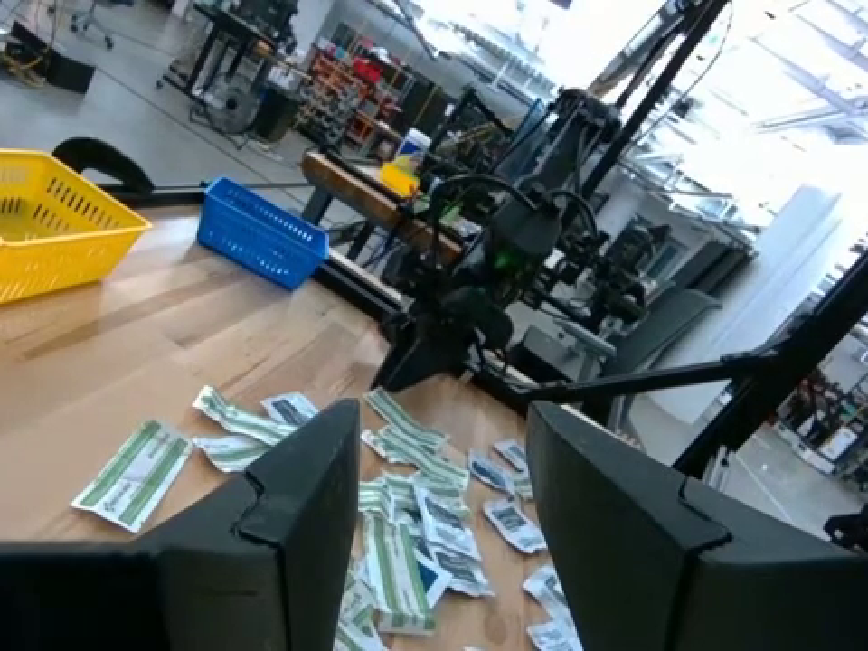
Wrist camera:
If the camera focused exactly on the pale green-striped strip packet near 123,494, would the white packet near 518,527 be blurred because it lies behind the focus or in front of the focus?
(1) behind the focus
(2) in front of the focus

1

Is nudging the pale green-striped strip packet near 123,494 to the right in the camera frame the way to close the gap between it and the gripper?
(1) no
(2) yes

2

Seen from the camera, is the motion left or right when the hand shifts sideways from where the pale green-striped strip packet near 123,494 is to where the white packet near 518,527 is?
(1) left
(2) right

2

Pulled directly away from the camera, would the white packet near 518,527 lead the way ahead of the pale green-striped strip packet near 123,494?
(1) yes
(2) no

1

